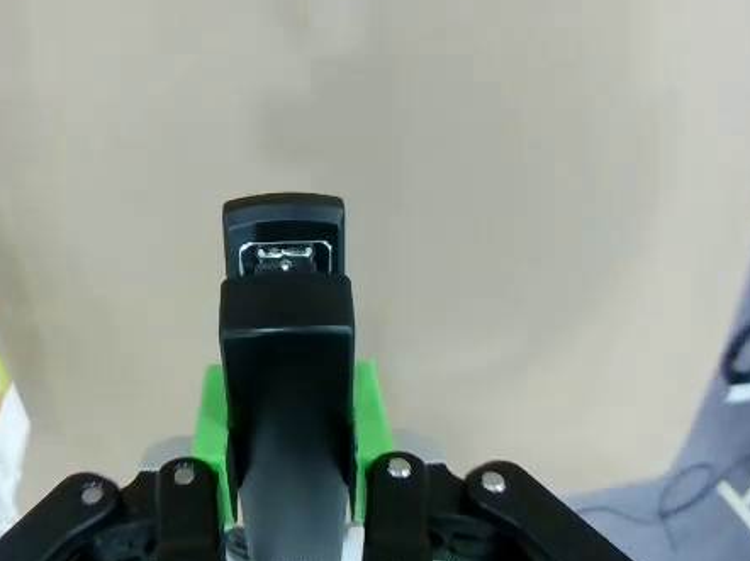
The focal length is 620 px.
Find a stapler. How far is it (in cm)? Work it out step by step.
Location: (284, 372)
Edges: (226, 389), (353, 385)
Size in pixels = sqrt((353 - 226)**2 + (389 - 385)**2) = 127 px
Physical size ~ 2.4 cm
Distance from the camera = focal length * physical size / size in pixels = 620 * 2.4 / 127 = 11.7 cm
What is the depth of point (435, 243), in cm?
32.0
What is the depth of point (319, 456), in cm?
12.1
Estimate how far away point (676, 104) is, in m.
0.284
